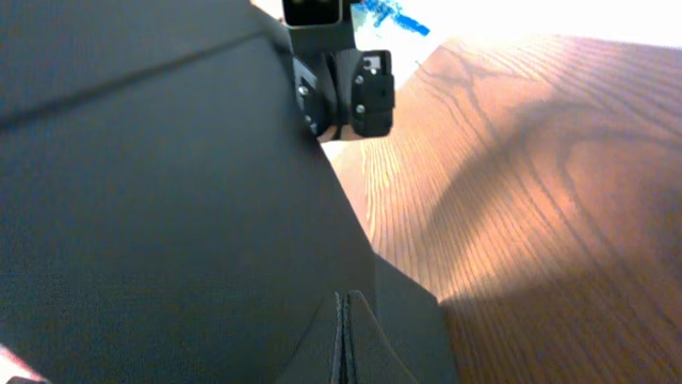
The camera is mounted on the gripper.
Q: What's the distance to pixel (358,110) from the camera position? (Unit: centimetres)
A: about 26.4 centimetres
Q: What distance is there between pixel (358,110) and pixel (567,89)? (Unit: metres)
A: about 0.237 metres
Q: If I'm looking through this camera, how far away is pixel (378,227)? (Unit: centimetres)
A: about 49.0 centimetres
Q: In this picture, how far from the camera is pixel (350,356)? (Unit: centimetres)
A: about 6.4 centimetres
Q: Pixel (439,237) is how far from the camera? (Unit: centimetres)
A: about 36.7 centimetres
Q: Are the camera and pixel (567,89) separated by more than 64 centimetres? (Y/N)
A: N
